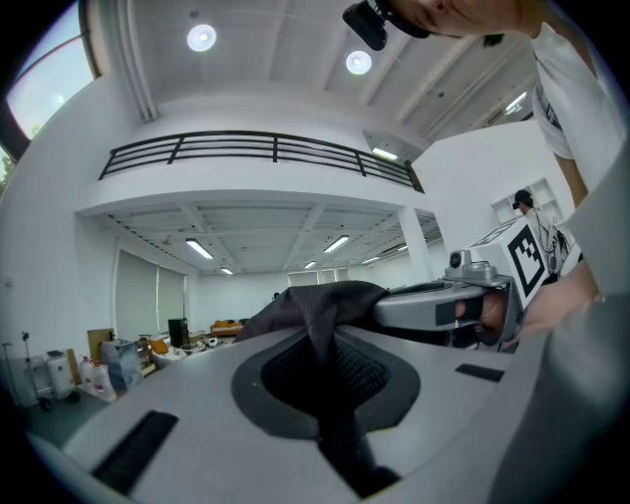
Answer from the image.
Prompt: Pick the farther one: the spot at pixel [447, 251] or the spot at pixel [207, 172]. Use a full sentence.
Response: Between the spot at pixel [447, 251] and the spot at pixel [207, 172], the more distant from the lens is the spot at pixel [447, 251].

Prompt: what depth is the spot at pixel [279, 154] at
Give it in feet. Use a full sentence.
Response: From where the picture was taken, the spot at pixel [279, 154] is about 6.5 feet away.

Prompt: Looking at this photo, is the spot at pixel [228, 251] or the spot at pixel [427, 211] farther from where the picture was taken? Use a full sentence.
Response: Between the spot at pixel [228, 251] and the spot at pixel [427, 211], the one lying at greater depth is the spot at pixel [228, 251].

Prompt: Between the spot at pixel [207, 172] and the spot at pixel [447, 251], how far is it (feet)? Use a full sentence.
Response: Measured point to point, the spot at pixel [447, 251] and the spot at pixel [207, 172] are 12.8 feet apart.

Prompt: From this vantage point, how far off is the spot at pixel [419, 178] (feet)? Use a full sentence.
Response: Relative to the camera, the spot at pixel [419, 178] sits at a depth of 9.0 feet.

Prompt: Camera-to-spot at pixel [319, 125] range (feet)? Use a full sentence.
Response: The camera sees the spot at pixel [319, 125] at a depth of 8.4 feet.

